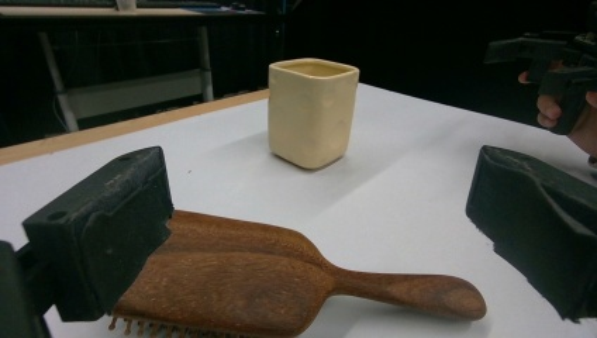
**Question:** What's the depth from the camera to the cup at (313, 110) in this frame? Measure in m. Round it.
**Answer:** The depth is 0.32 m.

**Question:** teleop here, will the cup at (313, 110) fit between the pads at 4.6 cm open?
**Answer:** No.

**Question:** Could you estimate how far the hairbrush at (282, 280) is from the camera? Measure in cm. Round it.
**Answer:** Approximately 18 cm.

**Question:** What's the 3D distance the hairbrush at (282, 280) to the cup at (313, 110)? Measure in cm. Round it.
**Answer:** I get 19 cm.

